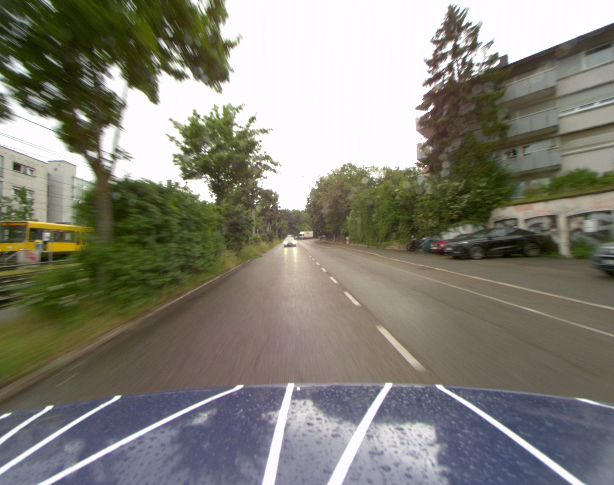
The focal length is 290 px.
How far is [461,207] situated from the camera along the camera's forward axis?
20.5 metres

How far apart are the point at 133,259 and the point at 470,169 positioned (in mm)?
21313

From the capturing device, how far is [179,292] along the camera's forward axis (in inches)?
304

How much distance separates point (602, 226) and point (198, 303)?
17090 mm

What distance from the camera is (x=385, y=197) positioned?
26.5 meters

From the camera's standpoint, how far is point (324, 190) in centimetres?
5546

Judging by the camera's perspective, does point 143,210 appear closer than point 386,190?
Yes

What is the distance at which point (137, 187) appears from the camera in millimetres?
6739

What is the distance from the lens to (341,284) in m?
9.97

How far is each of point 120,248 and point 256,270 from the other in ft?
28.4

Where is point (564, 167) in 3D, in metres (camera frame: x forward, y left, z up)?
(21.67, -18.27, 5.40)

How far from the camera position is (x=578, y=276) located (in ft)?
33.8

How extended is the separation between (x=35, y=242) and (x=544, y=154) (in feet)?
130

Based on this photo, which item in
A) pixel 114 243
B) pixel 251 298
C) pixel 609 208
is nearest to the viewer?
pixel 114 243

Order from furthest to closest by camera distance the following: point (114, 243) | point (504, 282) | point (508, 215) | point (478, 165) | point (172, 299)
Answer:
1. point (478, 165)
2. point (508, 215)
3. point (504, 282)
4. point (172, 299)
5. point (114, 243)

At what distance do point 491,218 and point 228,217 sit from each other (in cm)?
1766

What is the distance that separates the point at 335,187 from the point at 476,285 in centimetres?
4308

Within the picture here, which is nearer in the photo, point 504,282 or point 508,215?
point 504,282

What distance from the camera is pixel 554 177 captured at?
19509 millimetres

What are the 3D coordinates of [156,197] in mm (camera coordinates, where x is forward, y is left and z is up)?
(7287, 3948, 1163)

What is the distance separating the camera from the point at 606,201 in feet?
43.3

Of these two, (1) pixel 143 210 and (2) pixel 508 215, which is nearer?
(1) pixel 143 210

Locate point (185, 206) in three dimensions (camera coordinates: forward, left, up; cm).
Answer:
(900, 389, 115)
